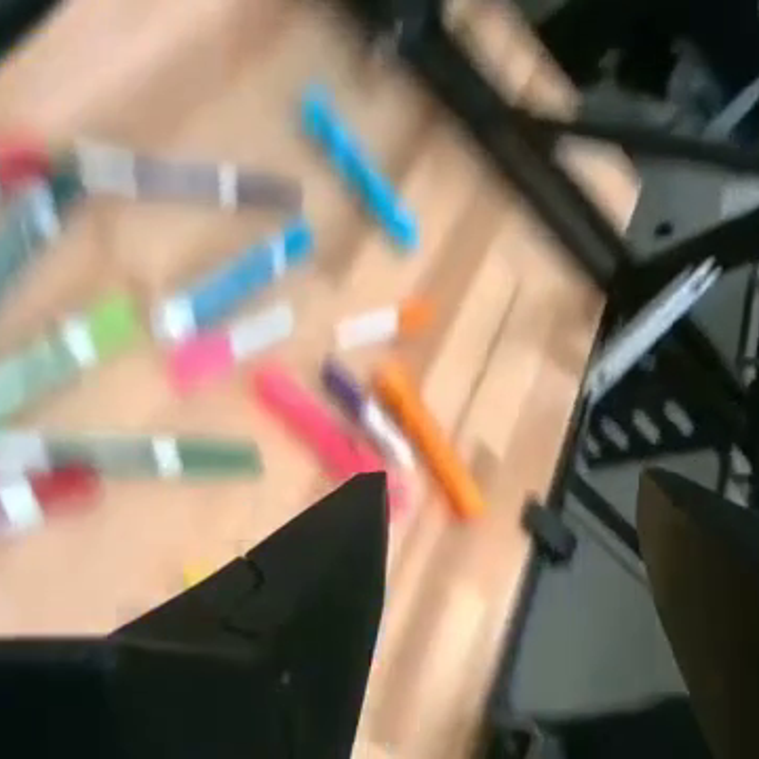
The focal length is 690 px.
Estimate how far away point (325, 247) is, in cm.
45.9
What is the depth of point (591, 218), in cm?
65.4
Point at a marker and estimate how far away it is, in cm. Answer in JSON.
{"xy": [323, 127], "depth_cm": 46.9}
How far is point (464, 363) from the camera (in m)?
0.518
